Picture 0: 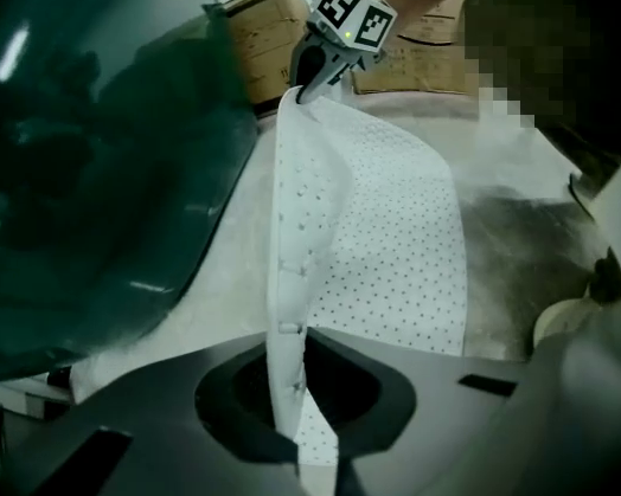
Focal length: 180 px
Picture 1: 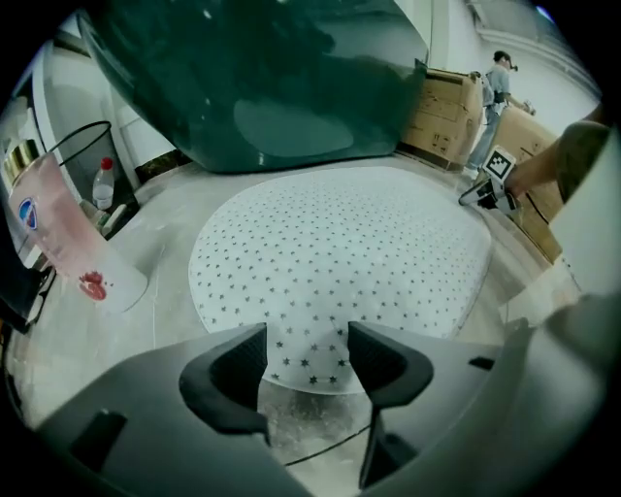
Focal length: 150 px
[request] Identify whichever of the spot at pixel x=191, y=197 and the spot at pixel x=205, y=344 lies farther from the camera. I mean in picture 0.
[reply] The spot at pixel x=191, y=197.
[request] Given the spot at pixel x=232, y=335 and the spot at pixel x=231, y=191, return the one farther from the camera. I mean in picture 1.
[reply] The spot at pixel x=231, y=191.
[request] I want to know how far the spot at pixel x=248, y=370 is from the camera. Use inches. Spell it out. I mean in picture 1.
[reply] Three inches.
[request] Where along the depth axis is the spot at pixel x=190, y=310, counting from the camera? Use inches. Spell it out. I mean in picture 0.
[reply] Eleven inches.
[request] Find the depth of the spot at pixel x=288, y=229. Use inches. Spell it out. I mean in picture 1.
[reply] Eight inches.
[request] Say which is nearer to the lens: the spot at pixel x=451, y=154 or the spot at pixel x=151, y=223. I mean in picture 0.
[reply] The spot at pixel x=151, y=223.
